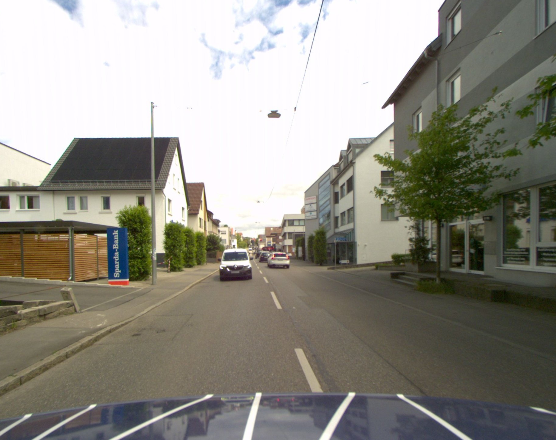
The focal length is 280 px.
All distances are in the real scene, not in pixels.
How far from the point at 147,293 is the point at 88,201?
17.7 m

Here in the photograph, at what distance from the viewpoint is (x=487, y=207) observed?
9963 mm

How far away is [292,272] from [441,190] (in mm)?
13893

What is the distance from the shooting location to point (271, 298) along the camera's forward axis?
9.40 meters

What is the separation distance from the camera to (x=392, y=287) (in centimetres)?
1246

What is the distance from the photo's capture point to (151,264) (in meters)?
13.1

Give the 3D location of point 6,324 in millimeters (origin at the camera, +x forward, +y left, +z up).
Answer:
(4631, 5090, -1931)

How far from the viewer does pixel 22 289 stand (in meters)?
9.70

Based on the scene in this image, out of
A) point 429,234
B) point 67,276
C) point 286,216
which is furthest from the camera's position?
point 286,216

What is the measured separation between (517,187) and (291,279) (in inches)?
429

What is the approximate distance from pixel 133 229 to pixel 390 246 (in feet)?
76.3

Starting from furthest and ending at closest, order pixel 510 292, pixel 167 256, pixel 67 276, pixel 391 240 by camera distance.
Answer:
pixel 391 240, pixel 167 256, pixel 67 276, pixel 510 292

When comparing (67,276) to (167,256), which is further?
(167,256)

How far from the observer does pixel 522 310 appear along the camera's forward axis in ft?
24.0

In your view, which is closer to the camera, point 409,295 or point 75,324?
point 75,324

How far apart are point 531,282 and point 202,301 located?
10449mm

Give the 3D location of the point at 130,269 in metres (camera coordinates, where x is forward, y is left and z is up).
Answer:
(12.52, 7.04, -2.38)

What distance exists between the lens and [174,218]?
27.0 meters

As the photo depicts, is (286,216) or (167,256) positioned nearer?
(167,256)

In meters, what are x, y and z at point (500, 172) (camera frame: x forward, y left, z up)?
(8.85, -6.51, 1.33)

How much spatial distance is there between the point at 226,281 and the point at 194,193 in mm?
29995

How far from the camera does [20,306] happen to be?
24.0 feet

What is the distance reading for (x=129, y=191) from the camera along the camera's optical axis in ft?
77.9
